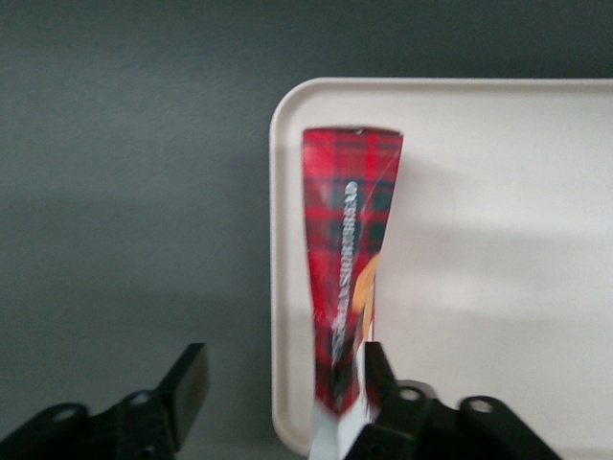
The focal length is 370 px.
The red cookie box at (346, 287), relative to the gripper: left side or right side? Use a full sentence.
Measured against the claw, the red cookie box at (346, 287) lies right.
